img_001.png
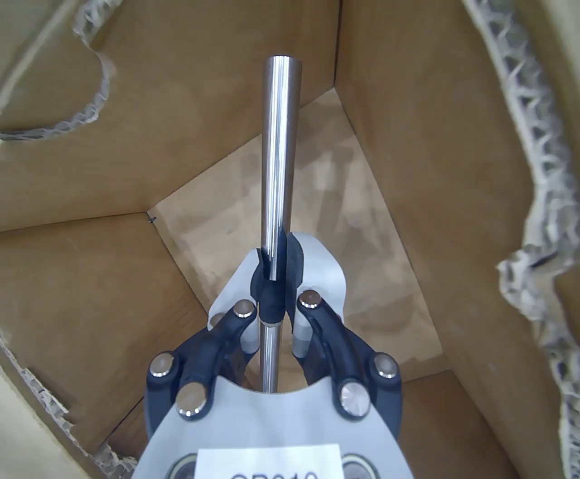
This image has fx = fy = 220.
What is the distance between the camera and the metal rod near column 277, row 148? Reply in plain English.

The camera is separated from the metal rod near column 277, row 148 by 10.0cm.

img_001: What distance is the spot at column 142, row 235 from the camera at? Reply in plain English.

By my estimate, the spot at column 142, row 235 is 22.2cm from the camera.

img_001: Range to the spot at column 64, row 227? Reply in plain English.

Seen from the camera, the spot at column 64, row 227 lies at a depth of 16.2cm.

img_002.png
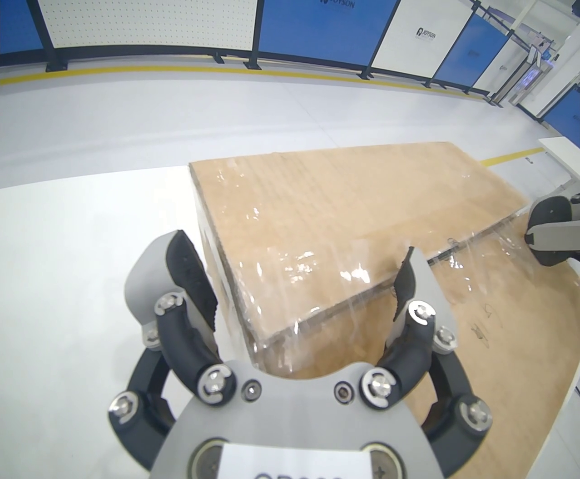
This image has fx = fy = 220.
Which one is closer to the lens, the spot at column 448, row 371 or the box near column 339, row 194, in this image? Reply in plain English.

Between the spot at column 448, row 371 and the box near column 339, row 194, the lens is nearest to the spot at column 448, row 371.

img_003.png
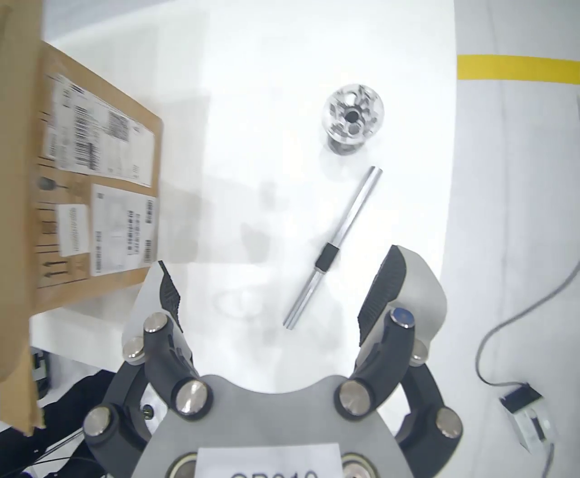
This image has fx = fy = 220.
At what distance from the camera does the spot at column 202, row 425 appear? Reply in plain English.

Measured from the camera, the spot at column 202, row 425 is 5.7cm away.

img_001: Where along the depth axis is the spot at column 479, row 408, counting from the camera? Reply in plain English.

The picture puts the spot at column 479, row 408 at a depth of 15.9cm.

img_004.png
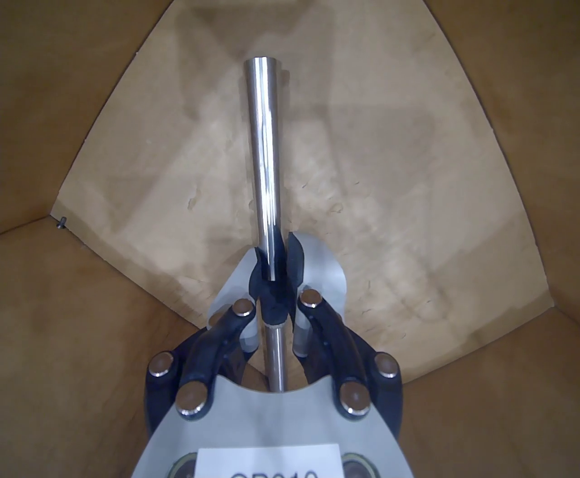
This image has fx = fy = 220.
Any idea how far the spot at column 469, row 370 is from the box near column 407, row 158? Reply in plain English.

A straight line from the spot at column 469, row 370 to the box near column 407, row 158 would be 16.8cm long.

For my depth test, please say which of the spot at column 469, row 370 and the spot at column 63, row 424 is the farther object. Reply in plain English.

Given the spot at column 469, row 370 and the spot at column 63, row 424, the farther one from the lens is the spot at column 469, row 370.

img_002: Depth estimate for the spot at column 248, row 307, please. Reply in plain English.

The camera depth at the spot at column 248, row 307 is 8.8cm.

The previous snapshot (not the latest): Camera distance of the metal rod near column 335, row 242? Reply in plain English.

Relative to the camera, the metal rod near column 335, row 242 sits at a depth of 27.4cm.

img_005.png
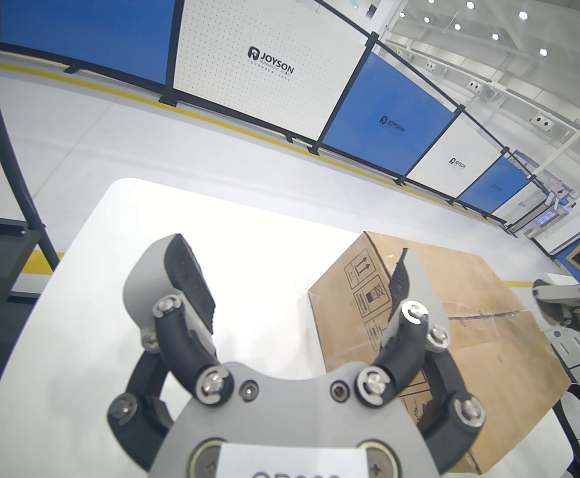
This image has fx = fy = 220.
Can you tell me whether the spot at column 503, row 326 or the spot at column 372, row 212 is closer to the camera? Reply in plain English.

Between the spot at column 372, row 212 and the spot at column 503, row 326, the nearer to the camera turns out to be the spot at column 503, row 326.

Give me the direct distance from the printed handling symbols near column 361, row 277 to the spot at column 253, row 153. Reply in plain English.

distance from the printed handling symbols near column 361, row 277 to the spot at column 253, row 153 is roughly 188.1cm

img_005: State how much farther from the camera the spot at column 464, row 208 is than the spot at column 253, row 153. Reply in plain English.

The range offset of the spot at column 464, row 208 beyond the spot at column 253, row 153 is 198.7cm.

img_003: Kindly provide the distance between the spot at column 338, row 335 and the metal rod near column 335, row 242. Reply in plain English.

The segment joining the spot at column 338, row 335 and the metal rod near column 335, row 242 has a length of 12.2cm.

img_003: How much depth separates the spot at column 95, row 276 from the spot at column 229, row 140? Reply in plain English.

Depth-wise, the spot at column 229, row 140 exceeds the spot at column 95, row 276 by 5.9cm.

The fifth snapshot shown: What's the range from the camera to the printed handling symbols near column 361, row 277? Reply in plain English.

The z-distance from the camera to the printed handling symbols near column 361, row 277 is 26.0cm.

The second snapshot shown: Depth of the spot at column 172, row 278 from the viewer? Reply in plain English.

The spot at column 172, row 278 has a depth from the camera of 7.5cm.

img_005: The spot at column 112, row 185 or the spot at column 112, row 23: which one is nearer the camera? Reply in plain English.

In the comparison between the spot at column 112, row 185 and the spot at column 112, row 23, the closer to the camera is the spot at column 112, row 185.

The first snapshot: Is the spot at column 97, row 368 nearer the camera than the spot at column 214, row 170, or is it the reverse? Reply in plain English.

Comparing the spot at column 97, row 368 and the spot at column 214, row 170, the smaller distance from the camera belongs to the spot at column 97, row 368.

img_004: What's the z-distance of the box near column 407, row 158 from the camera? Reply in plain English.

From where the picture was taken, the box near column 407, row 158 is about 10.9cm away.

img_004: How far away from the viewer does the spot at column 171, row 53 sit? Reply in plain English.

The camera sees the spot at column 171, row 53 at a depth of 9.6cm.

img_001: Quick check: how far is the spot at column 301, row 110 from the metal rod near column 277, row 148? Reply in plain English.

From the spot at column 301, row 110 to the metal rod near column 277, row 148 it is 10.9cm.

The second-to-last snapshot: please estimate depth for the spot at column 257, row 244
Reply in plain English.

The distance from the camera to the spot at column 257, row 244 is 13.7cm.

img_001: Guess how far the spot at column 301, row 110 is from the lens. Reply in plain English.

In camera coordinates, the spot at column 301, row 110 has a depth of 18.2cm.

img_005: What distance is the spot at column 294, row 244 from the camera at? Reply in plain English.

The estimated depth of the spot at column 294, row 244 from the camera is 44.5cm.

